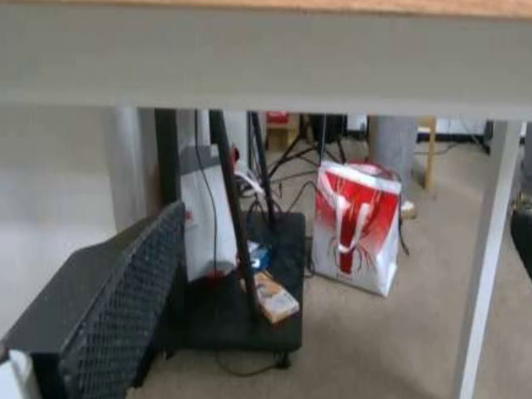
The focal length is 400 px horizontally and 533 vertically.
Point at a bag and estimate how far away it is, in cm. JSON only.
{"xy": [356, 211], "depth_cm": 129.6}
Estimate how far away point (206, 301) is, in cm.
114.6
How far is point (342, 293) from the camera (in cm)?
134.6
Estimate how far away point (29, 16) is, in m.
0.15
